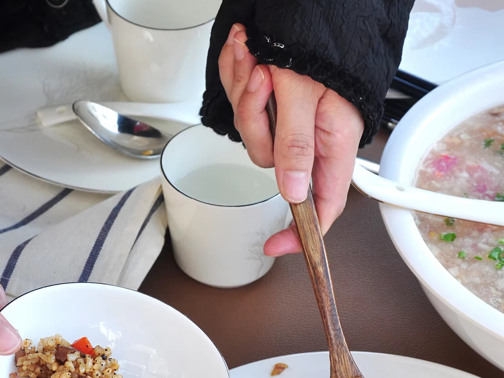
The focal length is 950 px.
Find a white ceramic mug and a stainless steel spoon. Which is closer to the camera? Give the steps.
White ceramic mug: at (225, 221), depth ≈ 51.1 cm
Stainless steel spoon: at (121, 130), depth ≈ 59.5 cm
Depths: 51.1 < 59.5
Closer: white ceramic mug
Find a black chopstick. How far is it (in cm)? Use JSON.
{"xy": [415, 81], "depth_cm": 63.1}
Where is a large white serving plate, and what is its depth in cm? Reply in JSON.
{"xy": [59, 85], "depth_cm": 64.3}
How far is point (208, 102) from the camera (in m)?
0.537
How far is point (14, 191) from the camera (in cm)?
59.2
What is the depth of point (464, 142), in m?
0.556
